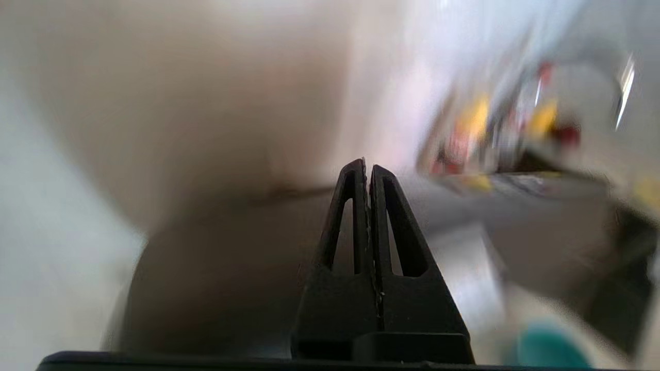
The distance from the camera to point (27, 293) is 30 cm.
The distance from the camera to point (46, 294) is 31 cm.
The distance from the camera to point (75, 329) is 36 cm.
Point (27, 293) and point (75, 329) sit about 8 cm from each other.
